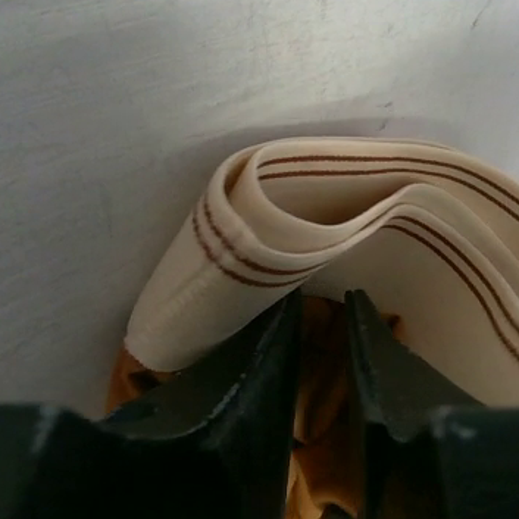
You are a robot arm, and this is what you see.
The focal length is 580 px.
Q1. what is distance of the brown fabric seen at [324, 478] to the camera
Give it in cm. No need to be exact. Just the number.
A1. 14

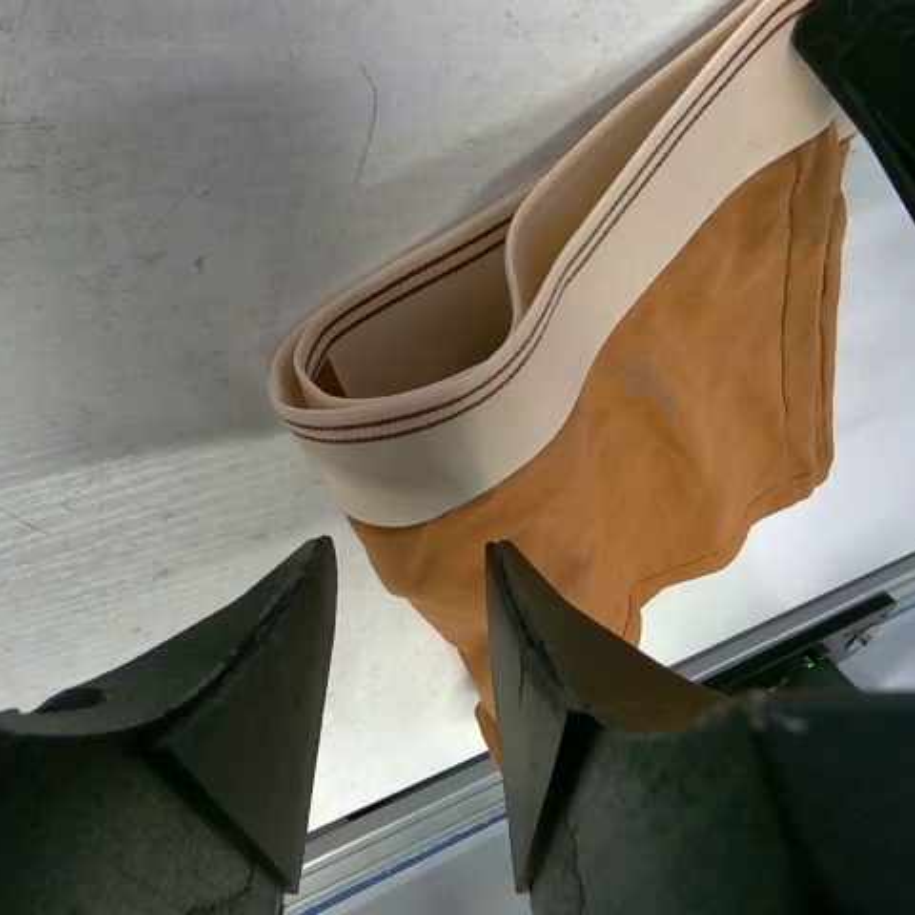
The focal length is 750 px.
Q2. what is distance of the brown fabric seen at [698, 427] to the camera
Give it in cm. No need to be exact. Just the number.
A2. 23

